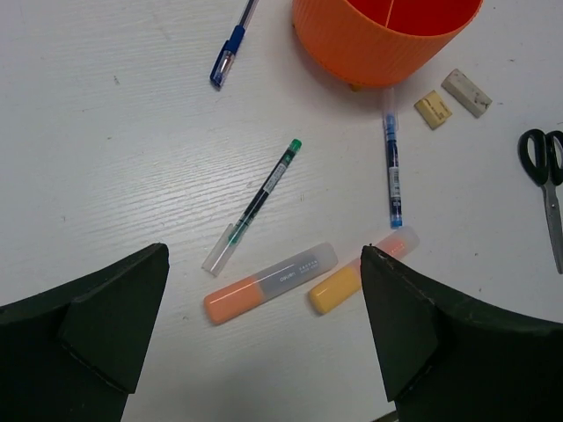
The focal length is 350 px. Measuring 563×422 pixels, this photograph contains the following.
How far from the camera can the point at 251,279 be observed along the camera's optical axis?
0.279m

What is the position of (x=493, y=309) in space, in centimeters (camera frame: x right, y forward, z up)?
(5.1, 8.0, -2.2)

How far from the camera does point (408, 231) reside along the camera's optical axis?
1.075ft

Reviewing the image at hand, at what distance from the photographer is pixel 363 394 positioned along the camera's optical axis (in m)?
0.295

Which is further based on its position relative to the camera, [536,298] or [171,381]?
[536,298]

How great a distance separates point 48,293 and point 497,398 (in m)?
0.106

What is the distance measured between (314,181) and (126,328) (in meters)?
0.234

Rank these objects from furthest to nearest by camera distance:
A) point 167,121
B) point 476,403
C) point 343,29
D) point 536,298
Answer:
point 536,298
point 167,121
point 343,29
point 476,403

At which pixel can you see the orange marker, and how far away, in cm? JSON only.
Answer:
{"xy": [270, 283], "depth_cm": 28.4}

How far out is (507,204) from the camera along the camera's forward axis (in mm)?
361

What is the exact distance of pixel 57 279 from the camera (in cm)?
26.0

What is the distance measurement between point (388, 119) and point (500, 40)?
0.196 metres

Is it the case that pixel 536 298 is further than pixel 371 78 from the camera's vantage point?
Yes

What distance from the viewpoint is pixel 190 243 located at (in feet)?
0.937

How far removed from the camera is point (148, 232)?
0.280 metres

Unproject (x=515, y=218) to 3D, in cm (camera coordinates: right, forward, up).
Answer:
(25.3, 36.0, -0.4)

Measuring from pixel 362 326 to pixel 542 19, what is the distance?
17.12 inches

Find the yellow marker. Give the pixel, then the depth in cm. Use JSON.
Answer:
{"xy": [352, 280], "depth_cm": 29.5}

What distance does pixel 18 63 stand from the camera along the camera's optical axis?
0.281 m
